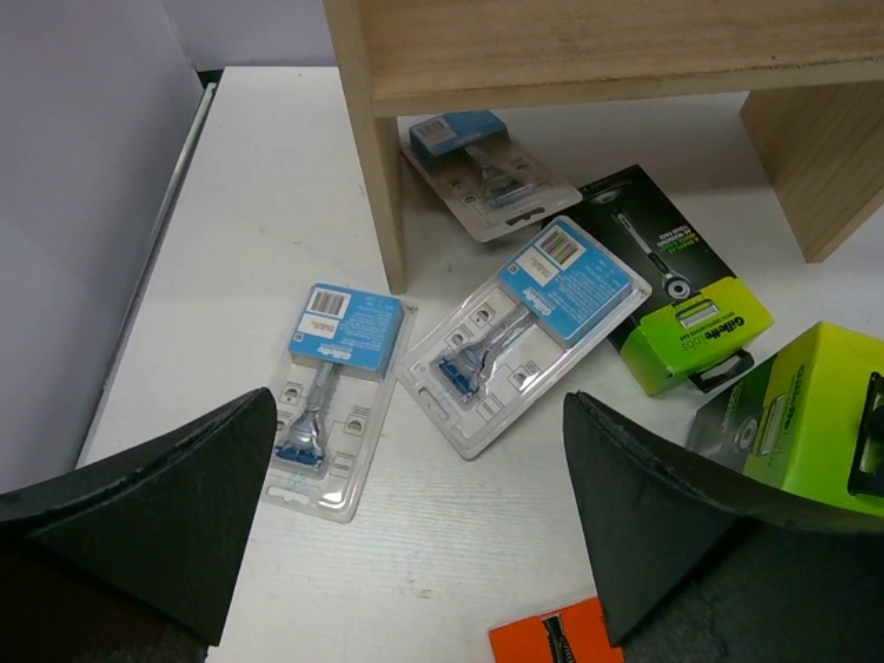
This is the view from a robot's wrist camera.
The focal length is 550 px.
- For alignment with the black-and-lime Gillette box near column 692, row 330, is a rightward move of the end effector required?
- Yes.
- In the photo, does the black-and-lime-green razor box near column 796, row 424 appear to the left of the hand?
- No.
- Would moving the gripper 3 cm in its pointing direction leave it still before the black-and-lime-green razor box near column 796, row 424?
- Yes.
